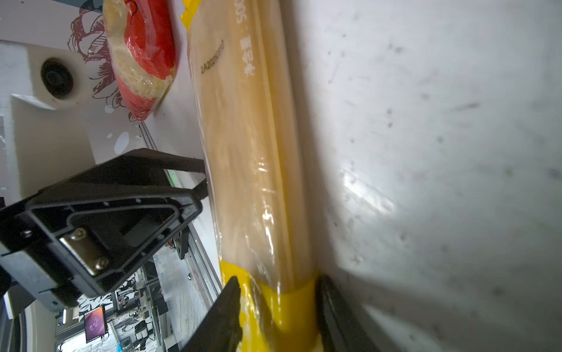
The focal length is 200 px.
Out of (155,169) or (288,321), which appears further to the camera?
(155,169)

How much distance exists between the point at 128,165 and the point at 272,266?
0.153 m

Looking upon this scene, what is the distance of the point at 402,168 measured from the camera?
2.42 inches

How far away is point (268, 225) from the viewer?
0.080m

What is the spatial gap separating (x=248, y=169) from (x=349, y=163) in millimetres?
42

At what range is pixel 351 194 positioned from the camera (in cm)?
7.7

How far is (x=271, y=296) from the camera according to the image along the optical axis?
0.270 feet

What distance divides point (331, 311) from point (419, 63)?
0.262 feet

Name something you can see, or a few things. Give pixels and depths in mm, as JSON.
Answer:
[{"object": "spaghetti pack", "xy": [252, 152], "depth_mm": 82}]

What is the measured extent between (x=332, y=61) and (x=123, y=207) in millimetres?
132

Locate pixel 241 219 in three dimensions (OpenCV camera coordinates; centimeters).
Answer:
(-1.8, 2.1, 9.5)

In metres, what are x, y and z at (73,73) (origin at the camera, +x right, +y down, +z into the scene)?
(-0.136, -0.061, 0.130)

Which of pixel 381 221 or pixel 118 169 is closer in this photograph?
pixel 381 221

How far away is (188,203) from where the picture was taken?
0.120 metres

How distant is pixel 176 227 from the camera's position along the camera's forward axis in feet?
0.414

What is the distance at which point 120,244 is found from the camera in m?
0.126

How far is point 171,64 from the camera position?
216mm

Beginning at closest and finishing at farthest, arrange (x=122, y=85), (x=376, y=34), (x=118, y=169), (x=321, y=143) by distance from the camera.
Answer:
1. (x=376, y=34)
2. (x=321, y=143)
3. (x=118, y=169)
4. (x=122, y=85)
